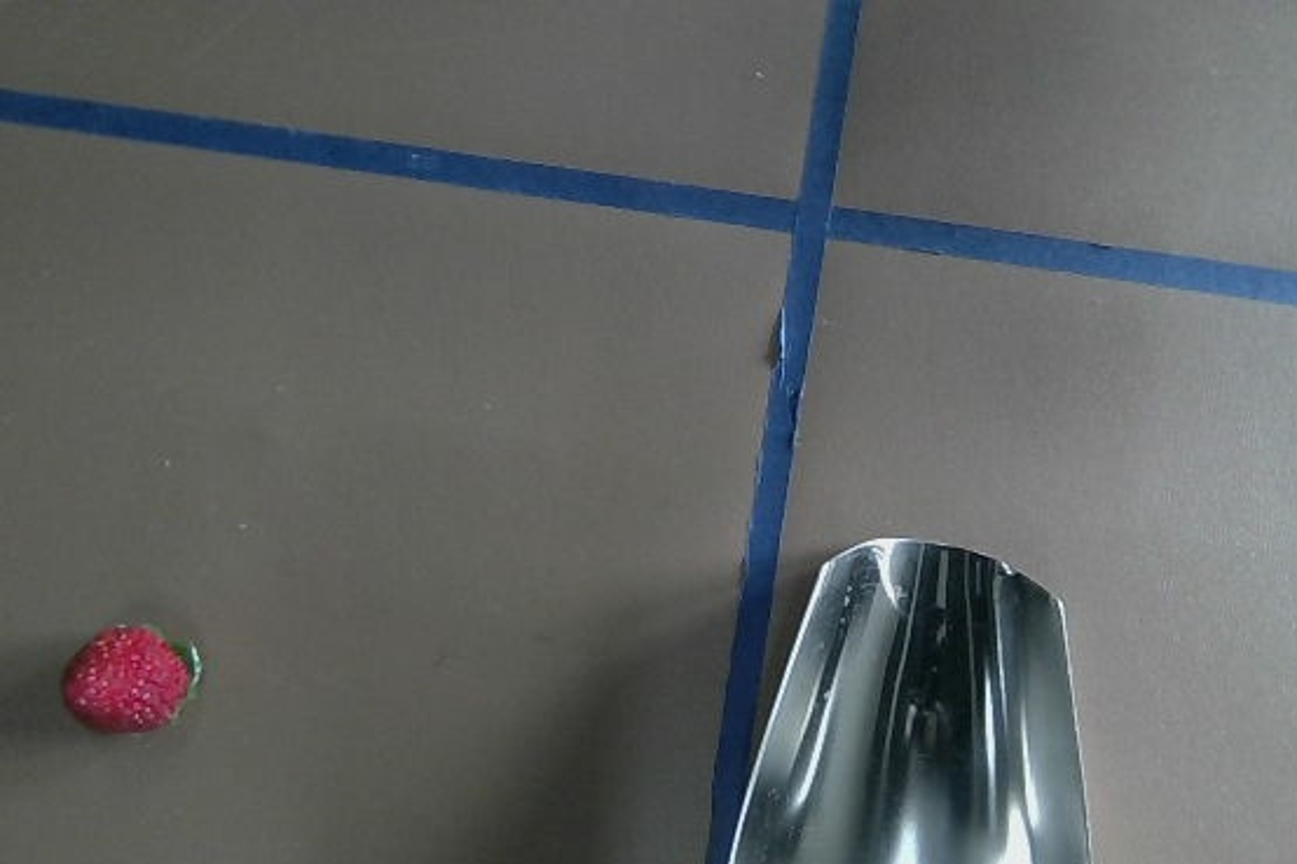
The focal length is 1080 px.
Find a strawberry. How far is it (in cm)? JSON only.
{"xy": [127, 680], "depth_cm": 30.5}
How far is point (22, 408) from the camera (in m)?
0.331
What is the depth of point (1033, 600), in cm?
31.6
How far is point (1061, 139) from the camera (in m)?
0.332
